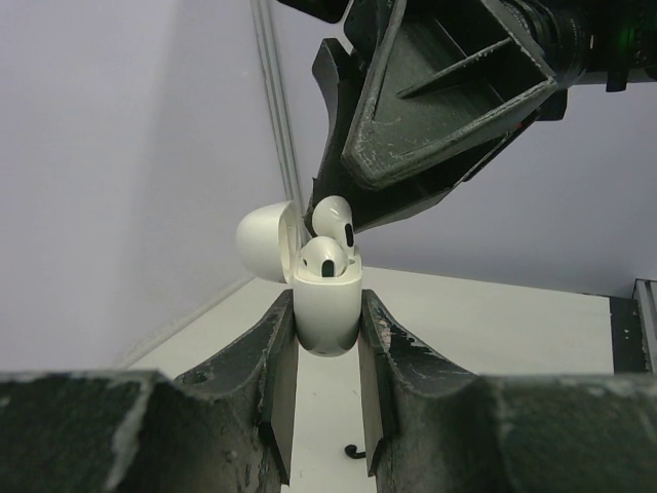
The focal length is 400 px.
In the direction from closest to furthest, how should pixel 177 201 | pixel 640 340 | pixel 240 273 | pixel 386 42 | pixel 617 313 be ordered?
pixel 386 42 → pixel 640 340 → pixel 617 313 → pixel 177 201 → pixel 240 273

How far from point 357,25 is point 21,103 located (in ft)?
1.765

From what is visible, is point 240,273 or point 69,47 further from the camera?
point 240,273

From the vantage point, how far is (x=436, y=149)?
0.124 m

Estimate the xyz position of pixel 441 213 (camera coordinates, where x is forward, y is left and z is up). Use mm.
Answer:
(856, -229, 69)

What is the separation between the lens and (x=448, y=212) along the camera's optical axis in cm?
84.9

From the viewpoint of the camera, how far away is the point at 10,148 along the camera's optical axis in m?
0.515

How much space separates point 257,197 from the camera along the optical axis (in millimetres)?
933

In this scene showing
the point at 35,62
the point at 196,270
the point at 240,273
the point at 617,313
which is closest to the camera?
the point at 35,62

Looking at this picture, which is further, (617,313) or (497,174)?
(497,174)

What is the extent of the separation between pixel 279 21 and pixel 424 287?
25.47 inches

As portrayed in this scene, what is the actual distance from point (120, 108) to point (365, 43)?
580 mm

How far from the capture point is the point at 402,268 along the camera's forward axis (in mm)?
959

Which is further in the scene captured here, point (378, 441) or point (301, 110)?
point (301, 110)

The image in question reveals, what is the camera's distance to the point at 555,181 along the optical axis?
0.723m

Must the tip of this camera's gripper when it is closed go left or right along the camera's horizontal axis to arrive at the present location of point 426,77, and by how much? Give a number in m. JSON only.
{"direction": "right", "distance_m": 0.034}

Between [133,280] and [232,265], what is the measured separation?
235mm

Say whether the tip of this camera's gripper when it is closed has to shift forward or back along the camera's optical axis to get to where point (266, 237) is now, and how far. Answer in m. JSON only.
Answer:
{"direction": "back", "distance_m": 0.037}

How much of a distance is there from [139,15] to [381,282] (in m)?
0.644

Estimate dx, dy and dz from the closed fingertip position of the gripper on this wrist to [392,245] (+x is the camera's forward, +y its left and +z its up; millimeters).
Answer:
(801, -139, 18)

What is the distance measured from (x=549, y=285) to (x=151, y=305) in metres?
0.768

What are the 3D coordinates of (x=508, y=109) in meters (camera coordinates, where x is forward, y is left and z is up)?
(0.130, -0.057, 0.045)

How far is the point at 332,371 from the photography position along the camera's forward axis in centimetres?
60.8

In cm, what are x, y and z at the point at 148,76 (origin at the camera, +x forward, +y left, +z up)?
(66.9, 31.4, 28.5)

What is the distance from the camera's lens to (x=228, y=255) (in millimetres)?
874

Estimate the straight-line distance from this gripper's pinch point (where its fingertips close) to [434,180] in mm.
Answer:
75

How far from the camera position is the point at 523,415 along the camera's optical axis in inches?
1.27
